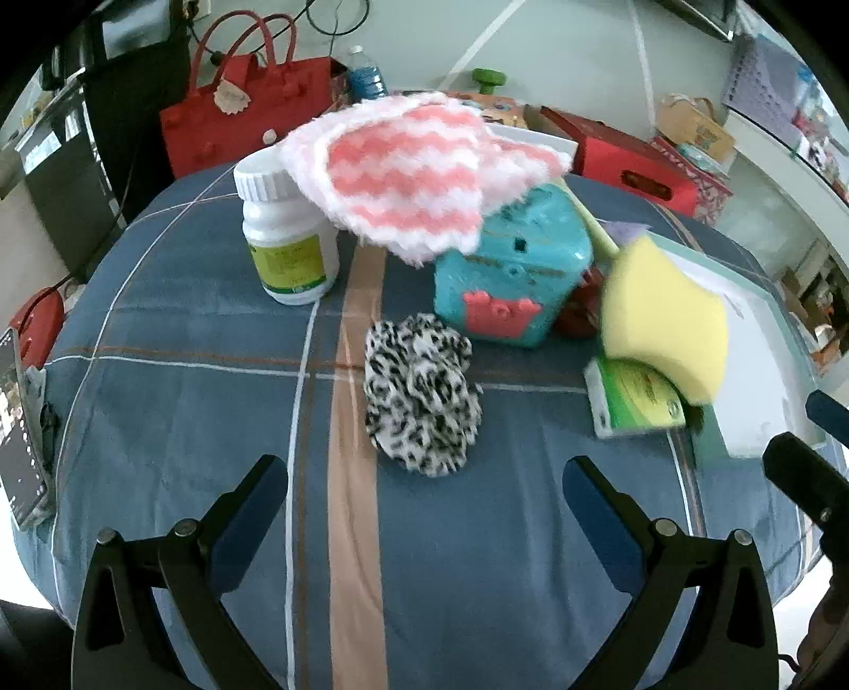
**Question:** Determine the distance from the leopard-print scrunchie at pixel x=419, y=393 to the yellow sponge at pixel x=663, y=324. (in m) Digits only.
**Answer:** 0.136

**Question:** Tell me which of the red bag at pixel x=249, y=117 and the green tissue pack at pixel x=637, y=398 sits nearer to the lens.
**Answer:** green tissue pack

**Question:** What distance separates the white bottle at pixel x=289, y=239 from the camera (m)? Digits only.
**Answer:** 0.175

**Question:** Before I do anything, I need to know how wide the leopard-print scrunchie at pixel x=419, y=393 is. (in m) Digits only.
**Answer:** 0.061

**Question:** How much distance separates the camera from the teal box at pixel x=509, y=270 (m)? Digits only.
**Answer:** 0.152

